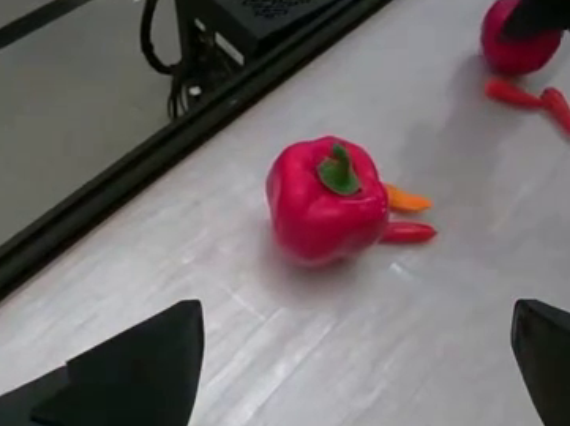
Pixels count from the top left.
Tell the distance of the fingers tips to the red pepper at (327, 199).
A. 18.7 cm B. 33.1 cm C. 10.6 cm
A.

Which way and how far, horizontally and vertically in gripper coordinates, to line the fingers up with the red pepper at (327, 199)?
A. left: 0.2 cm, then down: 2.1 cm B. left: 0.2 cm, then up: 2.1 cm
A.

